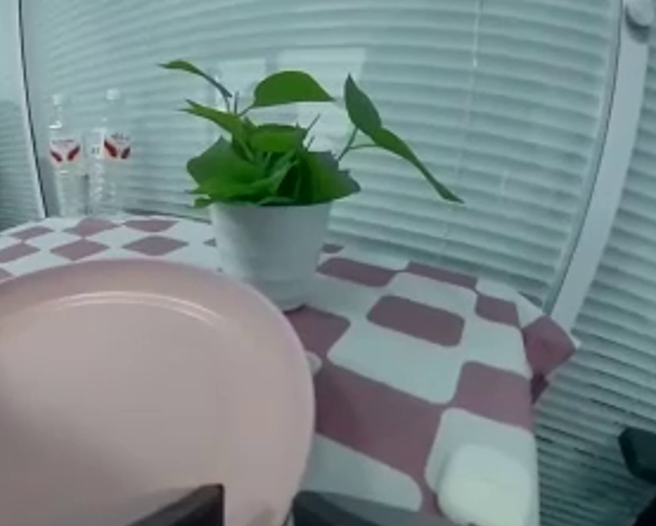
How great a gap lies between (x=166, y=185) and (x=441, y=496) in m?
0.627

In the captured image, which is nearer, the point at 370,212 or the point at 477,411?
the point at 477,411

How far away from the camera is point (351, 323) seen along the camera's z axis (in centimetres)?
30.3

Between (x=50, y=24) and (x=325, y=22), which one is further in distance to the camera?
(x=50, y=24)

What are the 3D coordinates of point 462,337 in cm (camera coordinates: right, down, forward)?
(11.8, 6.2, 30.1)

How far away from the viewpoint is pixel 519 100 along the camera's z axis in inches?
15.40

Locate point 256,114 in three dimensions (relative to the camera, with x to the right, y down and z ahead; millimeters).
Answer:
(-98, -219, 507)

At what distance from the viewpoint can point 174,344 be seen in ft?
0.569

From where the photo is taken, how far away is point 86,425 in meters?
0.135

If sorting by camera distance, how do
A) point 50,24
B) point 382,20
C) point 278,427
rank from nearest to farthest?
point 278,427 → point 382,20 → point 50,24

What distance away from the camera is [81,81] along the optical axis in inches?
23.27

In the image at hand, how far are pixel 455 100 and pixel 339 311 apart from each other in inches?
11.53

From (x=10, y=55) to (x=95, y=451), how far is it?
1.026 metres

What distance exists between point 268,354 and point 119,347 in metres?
0.091

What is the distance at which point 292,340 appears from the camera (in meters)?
0.147

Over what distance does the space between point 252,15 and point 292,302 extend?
1.381 ft

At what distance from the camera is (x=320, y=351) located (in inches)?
10.19

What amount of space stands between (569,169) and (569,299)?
151mm

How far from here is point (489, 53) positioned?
386 mm

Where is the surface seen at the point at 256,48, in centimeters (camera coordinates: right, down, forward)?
(-9.0, -30.7, 47.3)

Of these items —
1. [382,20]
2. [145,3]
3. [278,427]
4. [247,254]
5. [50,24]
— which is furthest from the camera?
[50,24]

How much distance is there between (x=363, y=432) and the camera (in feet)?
0.620

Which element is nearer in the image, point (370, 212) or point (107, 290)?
point (107, 290)
